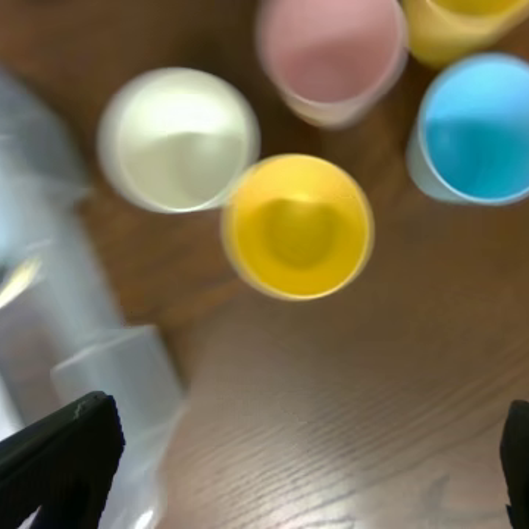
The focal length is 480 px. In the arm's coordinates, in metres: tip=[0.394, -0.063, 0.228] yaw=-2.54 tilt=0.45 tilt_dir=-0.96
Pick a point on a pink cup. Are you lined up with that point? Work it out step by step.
Pink cup: at (329, 41)
Spot straight below the gripper: (307, 319)
Gap right in the image ≈ 0.014 m
Gap up in the image ≈ 0.188 m
Image right, in the arm's axes = (cos(yaw), sin(yaw)) = (cos(-2.54), sin(-2.54)) = (-0.824, -0.566)
Image up, in the arm's axes = (-sin(yaw), cos(yaw)) = (0.566, -0.824)
Move = gap right · image right + gap up · image up = 0.014 · (-0.824, -0.566) + 0.188 · (0.566, -0.824) = (0.095, -0.163) m
Goal = tip + move = (0.394, -0.063) + (0.095, -0.163) = (0.489, -0.226) m
Length of the move = √(0.095² + (-0.163)²) = 0.189 m
Lined up (within 0.02 m)? 0.189 ≥ 0.02, so no
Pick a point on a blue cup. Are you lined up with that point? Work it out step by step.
Blue cup: at (487, 141)
Spot straight below the gripper: (307, 319)
Gap right in the image ≈ 0.119 m
Gap up in the image ≈ 0.120 m
Image right, in the arm's axes = (cos(yaw), sin(yaw)) = (cos(-2.54), sin(-2.54)) = (-0.824, -0.566)
Image up, in the arm's axes = (-sin(yaw), cos(yaw)) = (0.566, -0.824)
Move = gap right · image right + gap up · image up = 0.119 · (-0.824, -0.566) + 0.120 · (0.566, -0.824) = (-0.030, -0.166) m
Goal = tip + move = (0.394, -0.063) + (-0.030, -0.166) = (0.364, -0.229) m
Length of the move = √((-0.030)² + (-0.166)²) = 0.169 m
Lined up (within 0.02 m)? 0.169 ≥ 0.02, so no
